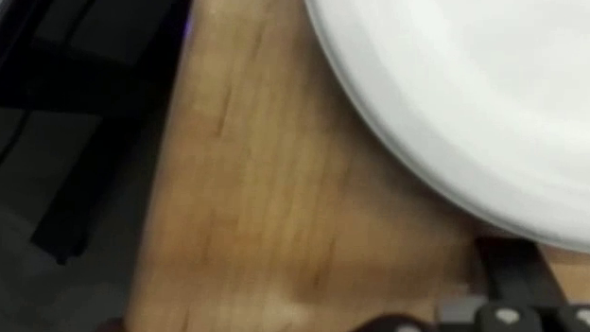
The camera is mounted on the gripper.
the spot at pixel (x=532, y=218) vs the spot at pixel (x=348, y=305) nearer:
The spot at pixel (x=532, y=218).
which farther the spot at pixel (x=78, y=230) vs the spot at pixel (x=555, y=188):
The spot at pixel (x=78, y=230).
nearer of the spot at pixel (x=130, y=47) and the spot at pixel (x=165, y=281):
The spot at pixel (x=165, y=281).
